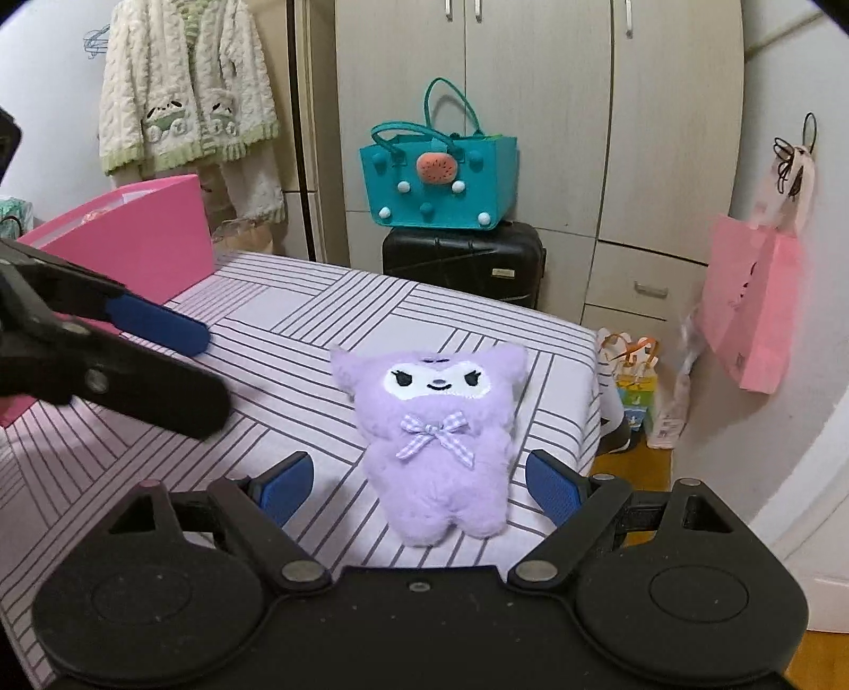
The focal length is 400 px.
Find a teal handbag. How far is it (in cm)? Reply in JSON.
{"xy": [441, 186], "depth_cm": 74.6}
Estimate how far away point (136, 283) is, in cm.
28.0
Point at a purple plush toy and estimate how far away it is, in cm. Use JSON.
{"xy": [441, 441], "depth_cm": 14.9}
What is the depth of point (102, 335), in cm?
6.7
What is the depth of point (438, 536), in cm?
13.9
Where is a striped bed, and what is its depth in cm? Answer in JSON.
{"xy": [266, 340], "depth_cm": 26.4}
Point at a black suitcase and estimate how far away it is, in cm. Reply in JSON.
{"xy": [467, 260], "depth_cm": 78.8}
